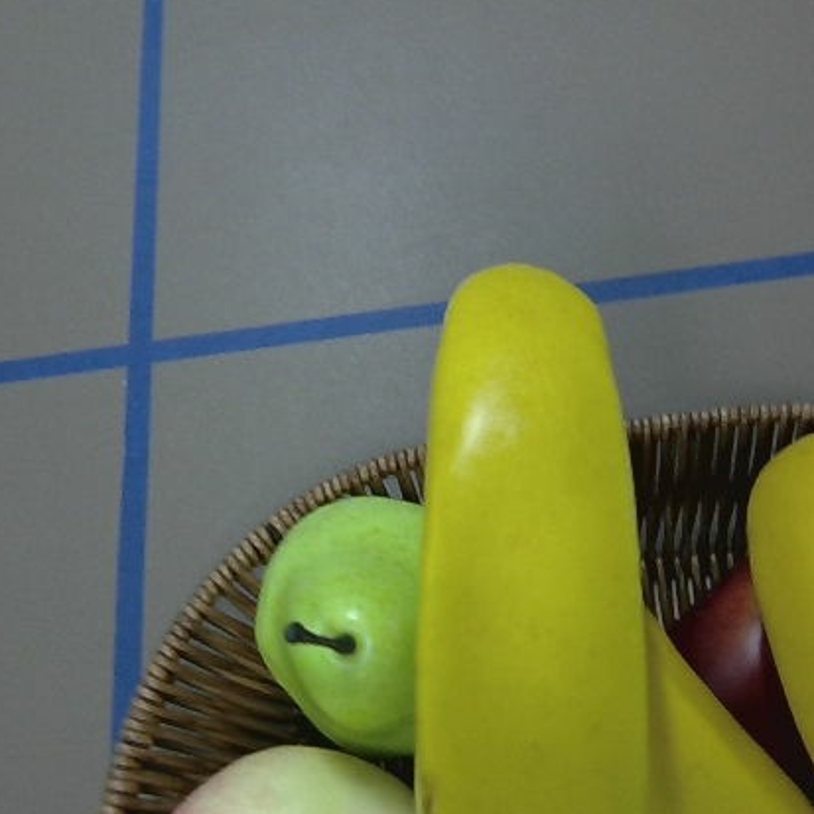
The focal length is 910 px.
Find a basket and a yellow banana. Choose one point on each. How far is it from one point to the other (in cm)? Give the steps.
Basket: pixel (205, 708), depth ≈ 27.3 cm
Yellow banana: pixel (531, 714), depth ≈ 12.0 cm
Offset across the image ≈ 9.4 cm
Depth offset = 27.3 − 12.0 = 15.3 cm
Total distance = √(offset across the image² + depth offset²) = √(9.4² + 15.3²) = 18.0 cm
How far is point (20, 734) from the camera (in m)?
0.307
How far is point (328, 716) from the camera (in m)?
0.227
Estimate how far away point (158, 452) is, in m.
0.345
